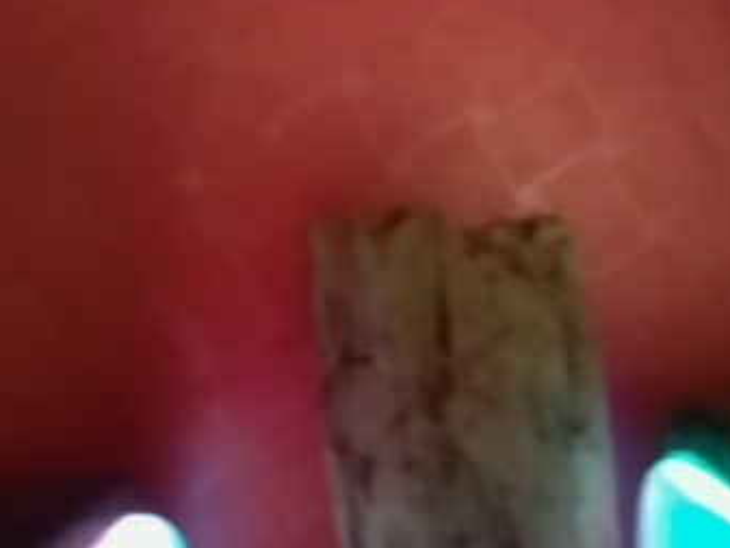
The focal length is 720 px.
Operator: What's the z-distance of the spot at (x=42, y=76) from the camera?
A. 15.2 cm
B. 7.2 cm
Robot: B
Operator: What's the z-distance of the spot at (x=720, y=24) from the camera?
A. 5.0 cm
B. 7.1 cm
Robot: B
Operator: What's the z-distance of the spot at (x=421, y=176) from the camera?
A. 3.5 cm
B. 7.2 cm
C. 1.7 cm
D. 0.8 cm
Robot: B
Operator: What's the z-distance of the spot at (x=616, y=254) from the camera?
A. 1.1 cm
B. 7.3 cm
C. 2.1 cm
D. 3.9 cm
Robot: B
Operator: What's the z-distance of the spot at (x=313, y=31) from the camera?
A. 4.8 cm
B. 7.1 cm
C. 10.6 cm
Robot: B
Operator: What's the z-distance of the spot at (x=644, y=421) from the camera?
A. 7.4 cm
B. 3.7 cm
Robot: A
